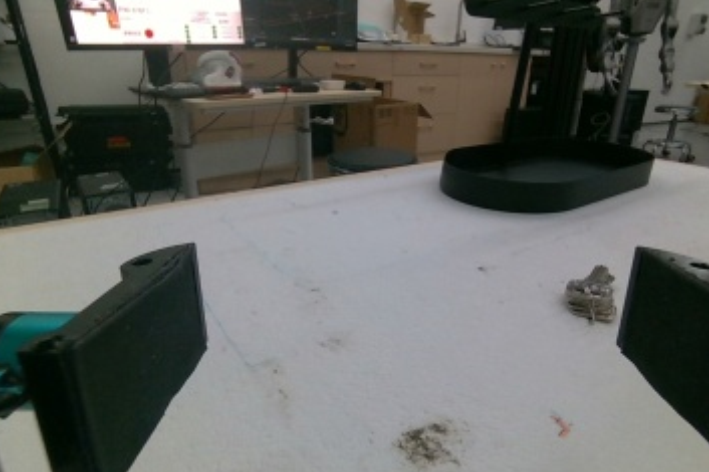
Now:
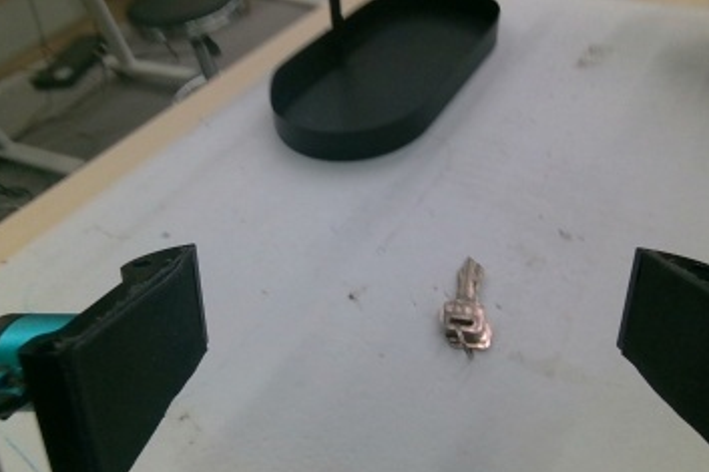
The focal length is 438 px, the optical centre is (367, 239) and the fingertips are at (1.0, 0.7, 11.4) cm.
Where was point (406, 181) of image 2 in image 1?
[546, 228]
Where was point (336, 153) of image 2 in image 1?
[486, 201]
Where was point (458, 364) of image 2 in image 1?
[578, 324]
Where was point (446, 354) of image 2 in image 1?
[567, 316]
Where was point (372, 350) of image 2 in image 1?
[493, 298]
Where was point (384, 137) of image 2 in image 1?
[531, 200]
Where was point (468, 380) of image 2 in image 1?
[586, 335]
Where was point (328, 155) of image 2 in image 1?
[478, 202]
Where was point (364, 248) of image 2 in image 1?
[499, 249]
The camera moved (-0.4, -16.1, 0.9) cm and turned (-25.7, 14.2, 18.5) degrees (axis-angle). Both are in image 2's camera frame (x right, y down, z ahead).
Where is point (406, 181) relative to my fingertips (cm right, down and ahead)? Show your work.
Match in image 1: (546, 228)
Lens distortion: small
With the camera's turn undone = (546, 228) rotated by (25.7, -14.2, -18.5) degrees = (398, -21)
Parallax in y = -21 - 181 = -202 px
Pixels from centre = -21 - 239 = -260 px
Depth = (focal length * move down - pixels from centre * move ahead) / parallax = (438 * (-16.1) - (-260) * 0.9) / (-202) = (-7051.8 - (-234)) / (-202) = -6817.8 / (-202) = 33.8 cm
Right of the camera = (x - centre x) * depth / focal length = (406 - 367) * 33.8 / 438 = 3.0 cm
Down from the camera = (y - centre y) * depth / focal length = (181 - 239) * 33.8 / 438 = -4.5 cm
From the fingertips = (right, down, depth) - fingertips = (3.0, -4.5, 33.8) - (1.0, 0.7, 11.4) = (2.0, -5.2, 22.4) cm
If I closed now, would that point be between the fingertips? no
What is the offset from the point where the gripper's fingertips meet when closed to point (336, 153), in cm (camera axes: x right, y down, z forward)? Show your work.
Match in image 1: (486, 201)
Lens distortion: small
With the camera's turn undone = (486, 201) rotated by (25.7, -14.2, -18.5) degrees = (330, -38)
Parallax in y = -38 - 153 = -191 px
Pixels from centre = -38 - 239 = -277 px
Depth = (focal length * move down - pixels from centre * move ahead) / parallax = (438 * (-16.1) - (-277) * 0.9) / (-191) = (-7051.8 - (-249.3)) / (-191) = -6802.5 / (-191) = 35.6 cm
Right of the camera = (x - centre x) * depth / focal length = (336 - 367) * 35.6 / 438 = -2.5 cm
Down from the camera = (y - centre y) * depth / focal length = (153 - 239) * 35.6 / 438 = -7.0 cm
From the fingertips = (right, down, depth) - fingertips = (-2.5, -7.0, 35.6) - (1.0, 0.7, 11.4) = (-3.5, -7.7, 24.2) cm
If I closed now, would that point be between the fingertips? no
